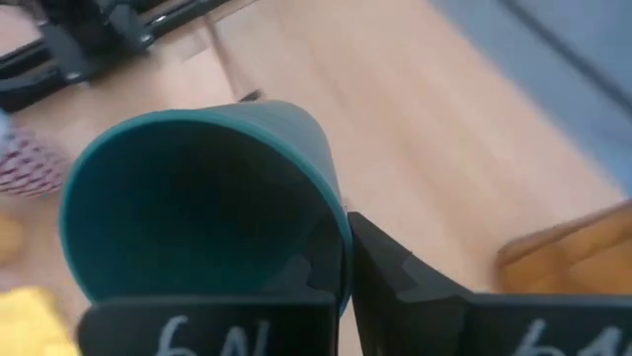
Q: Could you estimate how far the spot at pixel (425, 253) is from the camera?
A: 24.4 centimetres
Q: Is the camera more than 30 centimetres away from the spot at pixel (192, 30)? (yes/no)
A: Yes
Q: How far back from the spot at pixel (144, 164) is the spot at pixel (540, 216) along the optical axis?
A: 14.1 centimetres
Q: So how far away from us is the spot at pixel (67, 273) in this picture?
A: 37.1 centimetres
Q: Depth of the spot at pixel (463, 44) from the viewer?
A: 30.6 centimetres
